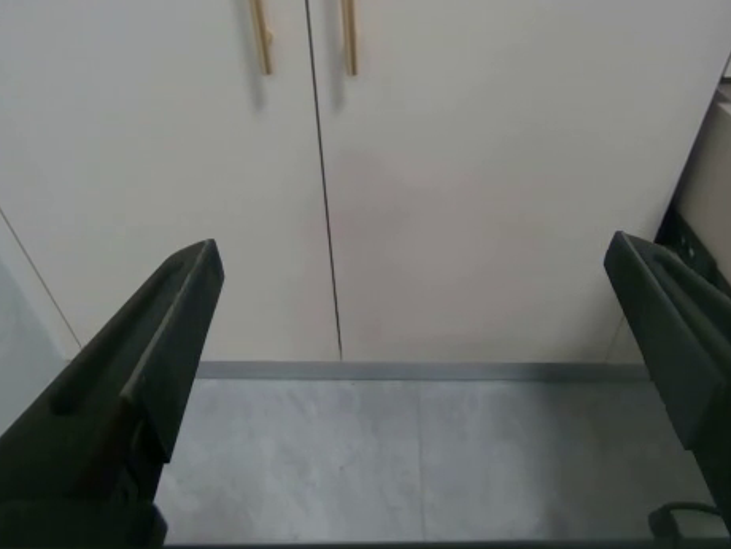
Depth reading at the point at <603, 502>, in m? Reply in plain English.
I'd say 0.699 meters.
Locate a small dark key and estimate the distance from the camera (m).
I can't tell, because I don't see any small dark key.
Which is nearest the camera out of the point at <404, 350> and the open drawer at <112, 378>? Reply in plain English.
I don't see the open drawer anywhere in the frame.
